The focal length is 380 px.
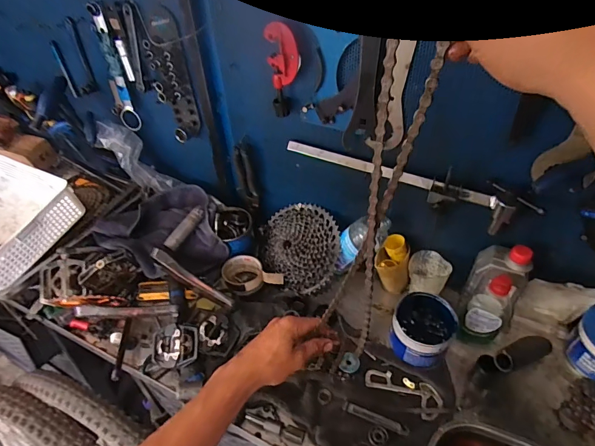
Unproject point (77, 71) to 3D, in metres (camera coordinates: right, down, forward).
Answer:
(-0.516, -0.356, 0.896)

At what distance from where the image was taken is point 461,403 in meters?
0.628

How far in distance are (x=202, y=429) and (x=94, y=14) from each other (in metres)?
0.769

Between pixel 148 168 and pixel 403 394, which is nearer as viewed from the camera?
pixel 403 394

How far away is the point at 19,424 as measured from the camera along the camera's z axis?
82.5 centimetres

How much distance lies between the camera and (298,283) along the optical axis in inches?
30.70

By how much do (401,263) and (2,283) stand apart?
0.757m

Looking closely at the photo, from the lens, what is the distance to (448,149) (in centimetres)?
59.2

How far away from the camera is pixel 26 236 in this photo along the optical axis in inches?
28.88

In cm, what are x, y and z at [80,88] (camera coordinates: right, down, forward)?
(-51.9, -32.2, 91.4)

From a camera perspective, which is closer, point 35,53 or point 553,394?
point 553,394

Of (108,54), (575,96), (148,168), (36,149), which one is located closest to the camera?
(575,96)

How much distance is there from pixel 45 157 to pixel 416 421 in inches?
48.08

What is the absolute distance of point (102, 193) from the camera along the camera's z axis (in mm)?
939

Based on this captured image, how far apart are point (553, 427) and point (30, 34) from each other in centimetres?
132.7

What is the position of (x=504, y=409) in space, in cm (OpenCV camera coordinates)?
(33.2, 30.0, 61.4)

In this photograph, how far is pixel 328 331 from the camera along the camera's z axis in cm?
53.4

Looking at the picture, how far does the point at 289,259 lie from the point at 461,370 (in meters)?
0.371

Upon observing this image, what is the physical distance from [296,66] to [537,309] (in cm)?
61.2

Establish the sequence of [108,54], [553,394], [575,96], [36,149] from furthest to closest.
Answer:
[36,149] > [108,54] > [553,394] > [575,96]

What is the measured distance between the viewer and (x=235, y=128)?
0.793 meters

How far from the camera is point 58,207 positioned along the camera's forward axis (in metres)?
0.772

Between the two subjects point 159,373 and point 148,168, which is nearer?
point 159,373
